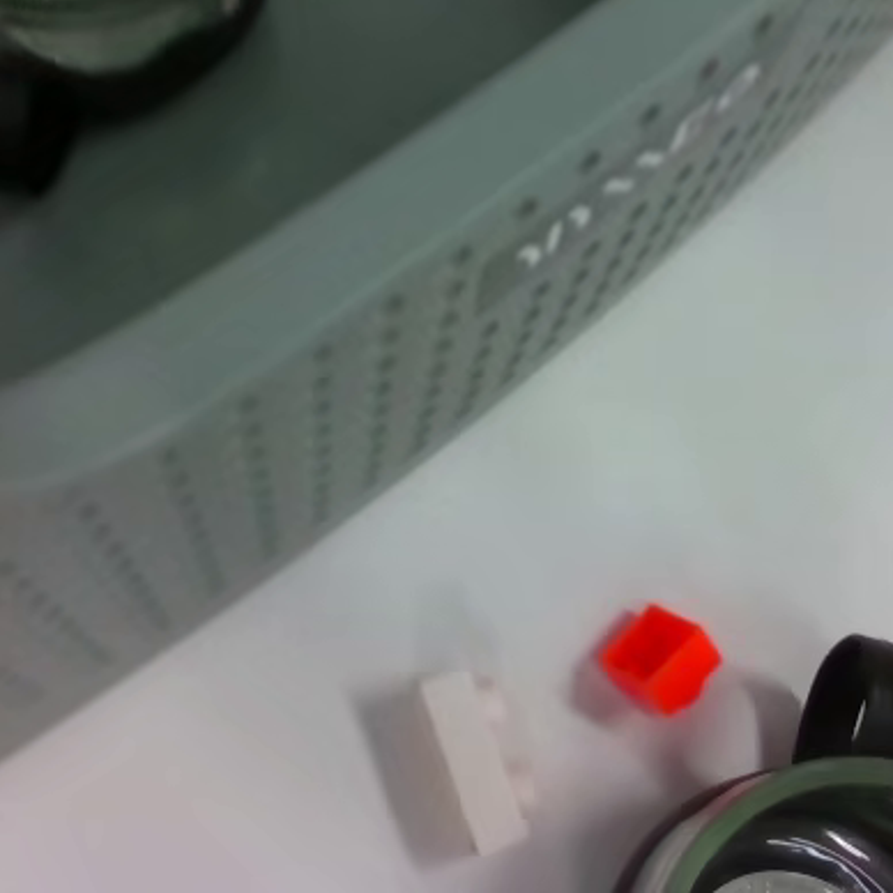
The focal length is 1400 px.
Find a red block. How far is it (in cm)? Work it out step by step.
Location: (661, 661)
Edges: (629, 625), (699, 695)
Size in the image = √((699 − 629)² + (695 − 625)²) = 99 px
Real size ≈ 1.8 cm
Depth = focal length × real size ÷ size in the image = 1400 × 1.8 ÷ 99 = 25.5 cm
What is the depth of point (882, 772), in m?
0.226
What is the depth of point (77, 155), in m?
0.292
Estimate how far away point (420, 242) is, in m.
0.125
